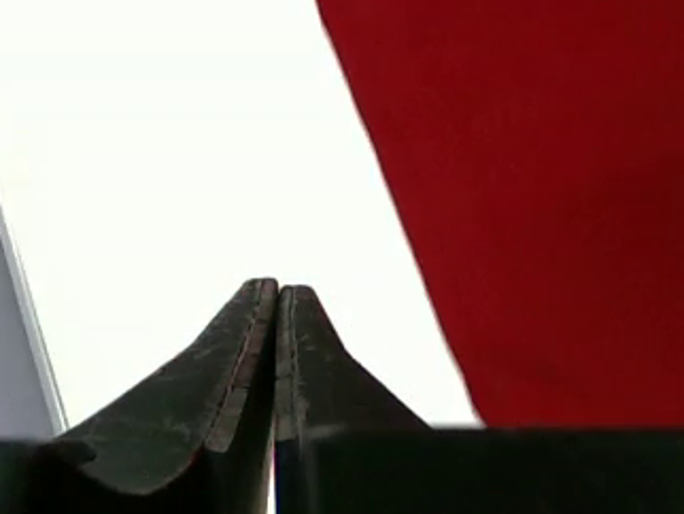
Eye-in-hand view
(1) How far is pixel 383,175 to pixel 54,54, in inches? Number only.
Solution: 7.6
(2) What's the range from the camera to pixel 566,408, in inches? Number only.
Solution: 13.6
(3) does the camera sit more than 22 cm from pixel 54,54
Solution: yes
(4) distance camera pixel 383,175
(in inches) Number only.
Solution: 14.2
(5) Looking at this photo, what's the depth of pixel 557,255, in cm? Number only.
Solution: 33.6
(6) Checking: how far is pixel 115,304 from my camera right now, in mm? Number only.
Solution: 436
